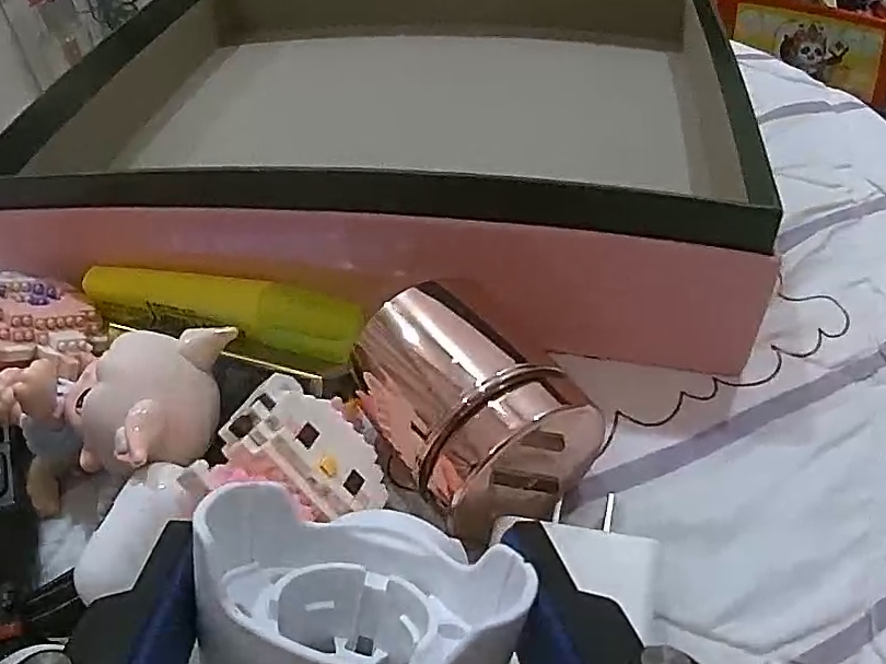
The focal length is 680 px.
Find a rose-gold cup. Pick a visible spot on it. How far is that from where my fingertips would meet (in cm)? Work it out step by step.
Where the fingertips would meet: pixel (355, 555), depth ≈ 12.9 cm
Rose-gold cup: pixel (492, 431), depth ≈ 14.0 cm
Forward = object depth − fingertip depth = 14.0 − 12.9 = 1.1 cm
Right of the fingertips ≈ 2.9 cm
Down from the fingertips ≈ -2.3 cm
Total distance = √(forward² + right² + down²) = √(1.1² + 2.9² + (-2.3)²) = 3.9 cm
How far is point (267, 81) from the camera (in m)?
0.335
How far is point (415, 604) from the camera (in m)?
0.099
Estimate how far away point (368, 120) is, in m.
0.291
